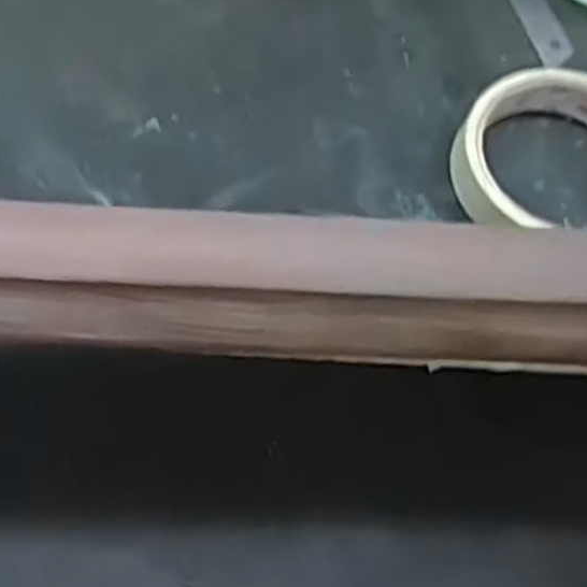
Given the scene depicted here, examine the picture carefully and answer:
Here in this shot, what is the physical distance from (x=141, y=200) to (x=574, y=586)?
23.1cm

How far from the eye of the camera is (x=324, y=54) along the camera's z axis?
0.420 meters

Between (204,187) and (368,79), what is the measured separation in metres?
0.099

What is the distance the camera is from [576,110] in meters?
0.422

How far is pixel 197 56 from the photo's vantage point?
16.06 inches

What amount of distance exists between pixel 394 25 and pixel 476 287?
0.208 m

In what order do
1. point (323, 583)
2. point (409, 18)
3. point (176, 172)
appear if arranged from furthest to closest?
point (409, 18) → point (176, 172) → point (323, 583)

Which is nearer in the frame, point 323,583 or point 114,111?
point 323,583

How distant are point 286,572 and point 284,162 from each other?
0.178 metres

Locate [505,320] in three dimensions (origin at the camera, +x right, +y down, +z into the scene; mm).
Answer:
(66, 9, 288)

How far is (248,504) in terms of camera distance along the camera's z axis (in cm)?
32.0

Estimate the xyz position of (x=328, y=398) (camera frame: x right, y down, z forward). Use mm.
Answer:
(12, 41, 337)

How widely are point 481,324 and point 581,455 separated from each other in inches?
3.39

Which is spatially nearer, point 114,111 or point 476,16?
point 114,111

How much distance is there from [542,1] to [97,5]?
222 millimetres

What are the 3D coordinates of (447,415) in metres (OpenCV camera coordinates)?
(0.058, 0.048, 0.341)

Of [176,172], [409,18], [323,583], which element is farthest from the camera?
[409,18]

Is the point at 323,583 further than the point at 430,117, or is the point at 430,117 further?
the point at 430,117

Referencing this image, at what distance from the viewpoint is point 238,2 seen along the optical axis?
42.7 centimetres

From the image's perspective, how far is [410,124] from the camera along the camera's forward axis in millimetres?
408

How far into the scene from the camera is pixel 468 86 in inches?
16.65

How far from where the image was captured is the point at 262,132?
1.293 ft

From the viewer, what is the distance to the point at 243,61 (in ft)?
1.345
